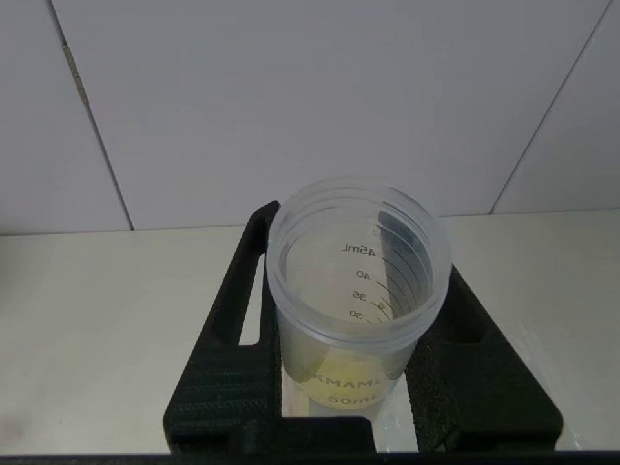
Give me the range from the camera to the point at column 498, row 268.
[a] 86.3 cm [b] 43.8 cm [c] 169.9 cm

[b]

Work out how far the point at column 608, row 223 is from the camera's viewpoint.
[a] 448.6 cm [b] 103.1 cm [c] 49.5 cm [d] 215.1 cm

[c]

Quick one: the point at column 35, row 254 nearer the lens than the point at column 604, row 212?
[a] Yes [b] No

[a]

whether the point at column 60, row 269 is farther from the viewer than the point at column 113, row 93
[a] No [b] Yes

[b]

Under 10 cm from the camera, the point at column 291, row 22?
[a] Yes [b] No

[b]

